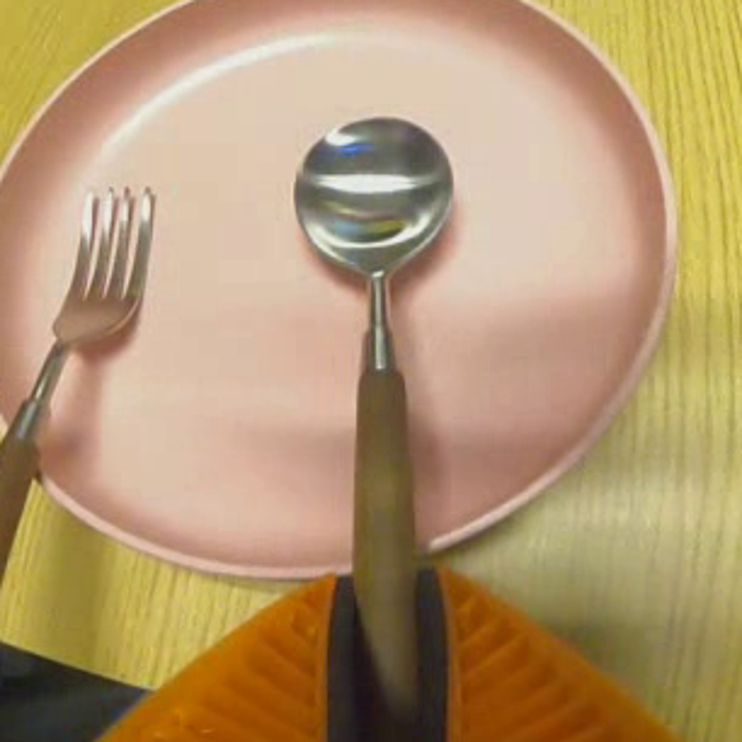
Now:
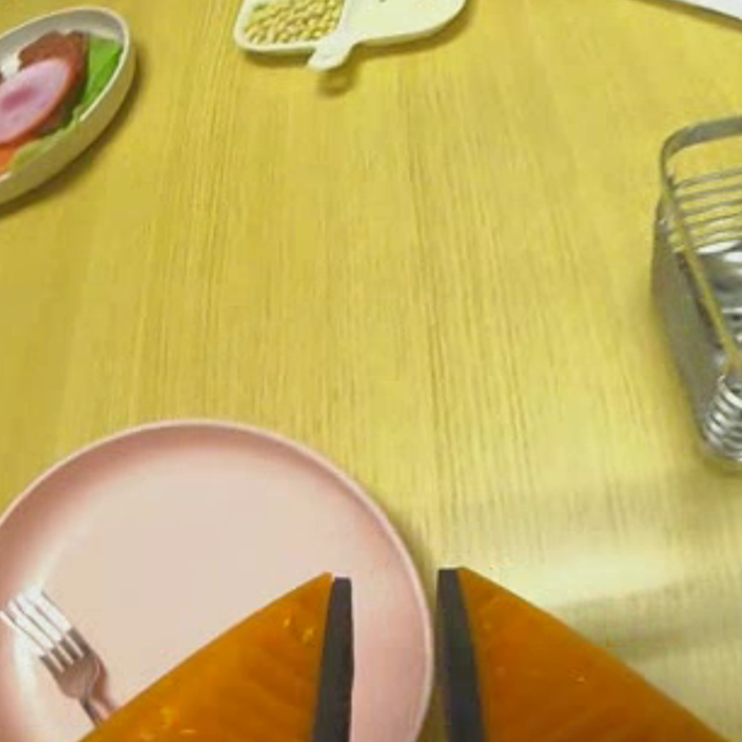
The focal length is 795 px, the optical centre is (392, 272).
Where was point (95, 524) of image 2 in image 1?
[200, 88]
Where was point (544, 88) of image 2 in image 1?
out of view
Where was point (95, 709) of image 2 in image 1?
[131, 313]
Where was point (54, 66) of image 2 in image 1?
out of view
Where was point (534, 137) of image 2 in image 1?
out of view
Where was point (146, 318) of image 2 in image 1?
out of view
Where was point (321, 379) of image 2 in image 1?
out of view
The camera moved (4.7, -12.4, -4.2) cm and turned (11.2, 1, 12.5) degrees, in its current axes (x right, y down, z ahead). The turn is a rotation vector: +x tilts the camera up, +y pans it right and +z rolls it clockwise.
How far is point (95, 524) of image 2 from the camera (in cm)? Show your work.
Match in image 1: (200, 88)
Lens distortion: too large to triangulate
Depth ≈ 29.8 cm
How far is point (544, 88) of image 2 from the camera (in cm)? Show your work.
Match in image 1: out of view, so can't triangulate
Depth ≈ 41.0 cm
